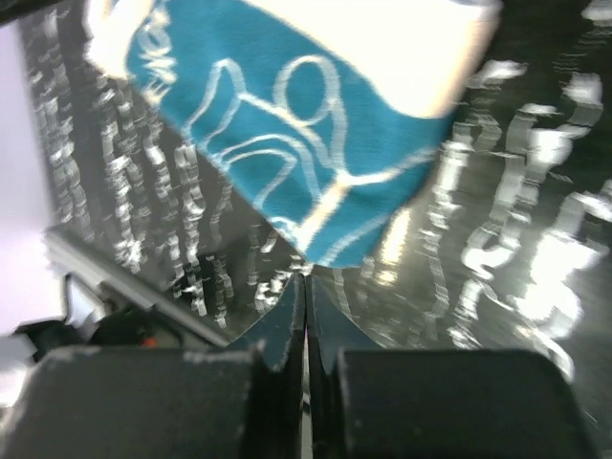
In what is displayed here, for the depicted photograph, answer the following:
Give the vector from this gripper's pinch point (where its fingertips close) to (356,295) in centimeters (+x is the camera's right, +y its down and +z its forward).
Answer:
(3.9, 3.1, 15.3)

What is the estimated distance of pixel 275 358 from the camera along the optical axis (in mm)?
71

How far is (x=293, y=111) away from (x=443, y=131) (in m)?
0.102

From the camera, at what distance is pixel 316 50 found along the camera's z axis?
0.239 metres

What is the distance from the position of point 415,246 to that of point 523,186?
77 mm

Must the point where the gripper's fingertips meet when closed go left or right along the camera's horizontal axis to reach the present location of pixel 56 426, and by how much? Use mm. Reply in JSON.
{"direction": "left", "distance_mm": 19}

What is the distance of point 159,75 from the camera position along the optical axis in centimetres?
32.3

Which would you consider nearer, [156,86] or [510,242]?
[510,242]

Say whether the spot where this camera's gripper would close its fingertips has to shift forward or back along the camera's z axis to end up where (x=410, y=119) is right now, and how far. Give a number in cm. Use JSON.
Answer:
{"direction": "forward", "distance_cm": 6.6}

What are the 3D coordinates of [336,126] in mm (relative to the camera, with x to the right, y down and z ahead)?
(17, -70, 245)

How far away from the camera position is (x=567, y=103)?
0.617ft

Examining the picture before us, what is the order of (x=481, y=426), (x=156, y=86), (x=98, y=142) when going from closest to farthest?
(x=481, y=426)
(x=156, y=86)
(x=98, y=142)

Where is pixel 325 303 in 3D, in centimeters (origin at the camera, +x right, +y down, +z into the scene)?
(0.5, 2.0, 11.0)

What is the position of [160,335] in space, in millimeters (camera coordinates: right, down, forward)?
(-203, 138, 505)

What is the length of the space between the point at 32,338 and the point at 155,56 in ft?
1.139

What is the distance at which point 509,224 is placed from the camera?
0.722 feet

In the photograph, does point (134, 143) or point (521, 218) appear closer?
point (521, 218)

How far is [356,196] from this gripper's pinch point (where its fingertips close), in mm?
111

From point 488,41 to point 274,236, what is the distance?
0.216m

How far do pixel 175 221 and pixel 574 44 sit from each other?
0.381 meters

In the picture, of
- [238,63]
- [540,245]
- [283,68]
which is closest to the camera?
[540,245]

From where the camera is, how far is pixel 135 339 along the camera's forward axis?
511 mm

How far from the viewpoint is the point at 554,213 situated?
8.07 inches

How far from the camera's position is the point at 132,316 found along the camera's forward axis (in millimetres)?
524

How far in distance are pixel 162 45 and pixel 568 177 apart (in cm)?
31.2

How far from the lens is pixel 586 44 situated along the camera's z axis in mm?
178

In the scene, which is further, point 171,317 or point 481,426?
point 171,317
